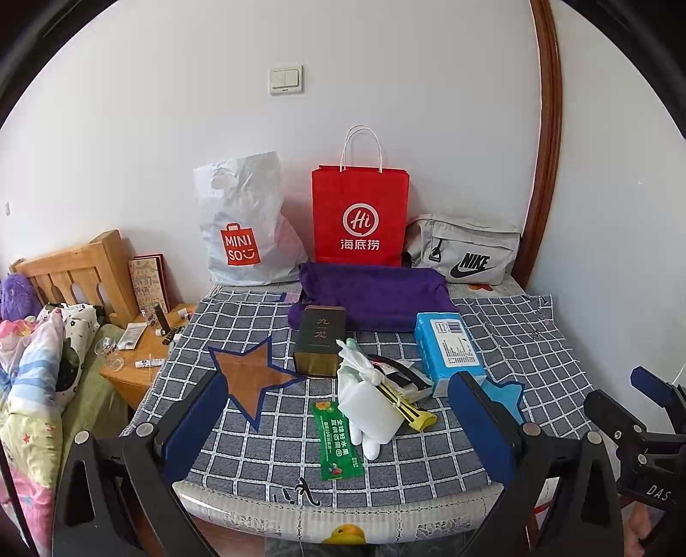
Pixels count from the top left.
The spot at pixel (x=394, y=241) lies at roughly 64.5 centimetres from the camera.
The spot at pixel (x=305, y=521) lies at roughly 23.7 centimetres from the camera.
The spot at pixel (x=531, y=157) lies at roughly 59.9 centimetres from the camera.
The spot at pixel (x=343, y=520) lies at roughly 24.0 centimetres from the camera.
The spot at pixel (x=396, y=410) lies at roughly 32.3 centimetres from the camera.
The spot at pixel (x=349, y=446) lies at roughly 32.7 centimetres from the camera.
